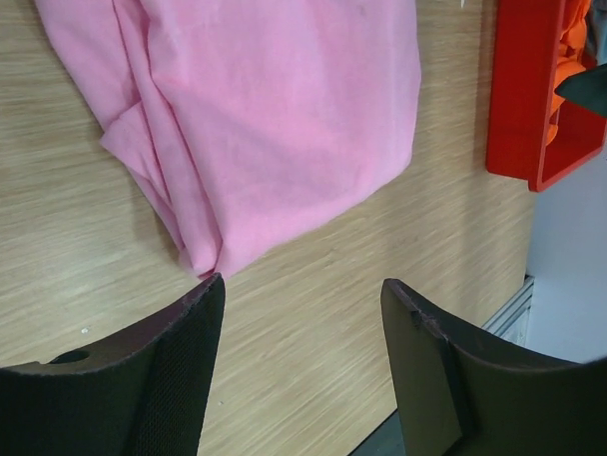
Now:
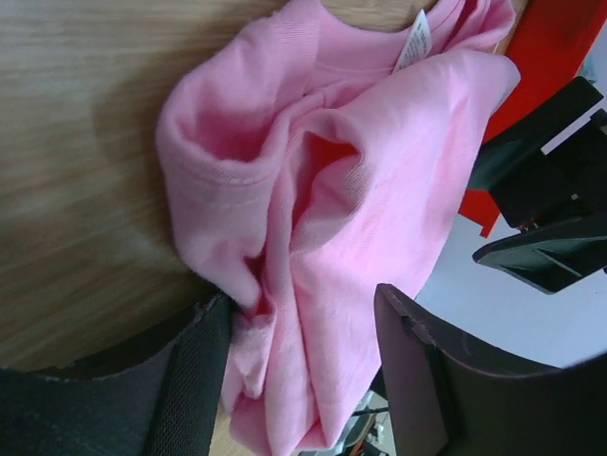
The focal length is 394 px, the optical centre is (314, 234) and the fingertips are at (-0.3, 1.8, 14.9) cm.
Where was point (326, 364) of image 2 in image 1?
[204, 162]
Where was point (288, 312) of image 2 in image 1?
[158, 117]
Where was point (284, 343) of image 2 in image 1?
[161, 141]
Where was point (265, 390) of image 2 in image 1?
[167, 191]
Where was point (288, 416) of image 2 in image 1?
[185, 211]
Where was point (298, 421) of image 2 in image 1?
[196, 221]
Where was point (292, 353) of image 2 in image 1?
[173, 152]
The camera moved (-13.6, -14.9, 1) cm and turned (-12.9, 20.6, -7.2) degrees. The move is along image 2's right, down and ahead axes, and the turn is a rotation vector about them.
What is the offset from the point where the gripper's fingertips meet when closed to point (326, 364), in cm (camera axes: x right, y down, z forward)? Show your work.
Match in image 1: (204, 162)
Lens distortion: small
Corrected for the turn = (204, 162) rotated by (12.9, -20.6, 7.2) degrees = (27, 10)
Disparity in y = 10 - 364 = -354 px
Pixels from centre = 10 - 234 = -224 px
Depth = (focal length * move down - pixels from centre * move ahead) / disparity = (394 * (-14.9) - (-224) * 1) / (-354) = (-5870.6 - (-224)) / (-354) = -5646.6 / (-354) = 16.0 cm
Right of the camera = (x - centre x) * depth / focal length = (326 - 314) * 16.0 / 394 = 0.5 cm
Down from the camera = (y - centre y) * depth / focal length = (364 - 234) * 16.0 / 394 = 5.3 cm
From the fingertips = (right, down, depth) - fingertips = (0.5, 5.3, 16.0) - (-0.3, 1.8, 14.9) = (0.8, 3.5, 1.1) cm
Between the fingers? no
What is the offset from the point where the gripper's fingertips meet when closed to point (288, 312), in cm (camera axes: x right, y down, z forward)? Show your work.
Match in image 1: (158, 117)
Lens distortion: small
Corrected for the turn = (158, 117) rotated by (12.9, -20.6, 7.2) degrees = (-49, -77)
Disparity in y = -77 - 312 = -389 px
Pixels from centre = -77 - 234 = -311 px
Depth = (focal length * move down - pixels from centre * move ahead) / disparity = (394 * (-14.9) - (-311) * 1) / (-389) = (-5870.6 - (-311)) / (-389) = -5559.6 / (-389) = 14.3 cm
Right of the camera = (x - centre x) * depth / focal length = (288 - 314) * 14.3 / 394 = -0.9 cm
Down from the camera = (y - centre y) * depth / focal length = (312 - 234) * 14.3 / 394 = 2.8 cm
From the fingertips = (right, down, depth) - fingertips = (-0.9, 2.8, 14.3) - (-0.3, 1.8, 14.9) = (-0.6, 1.0, -0.6) cm
Between the fingers? yes
